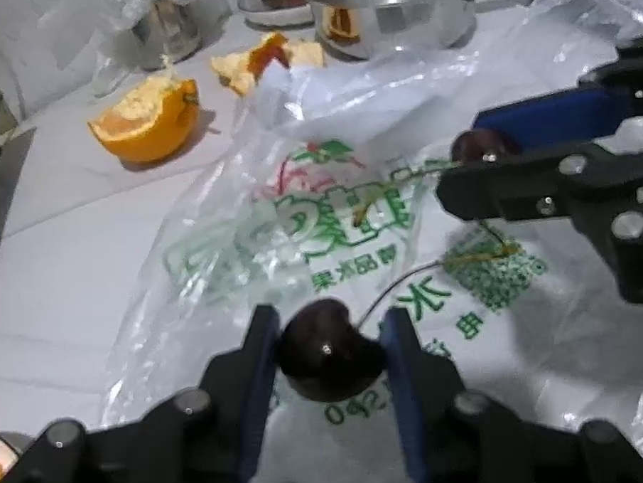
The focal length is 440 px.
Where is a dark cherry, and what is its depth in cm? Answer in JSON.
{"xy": [325, 357], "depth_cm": 10.6}
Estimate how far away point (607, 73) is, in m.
0.116
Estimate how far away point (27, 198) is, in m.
0.346
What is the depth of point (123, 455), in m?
0.065
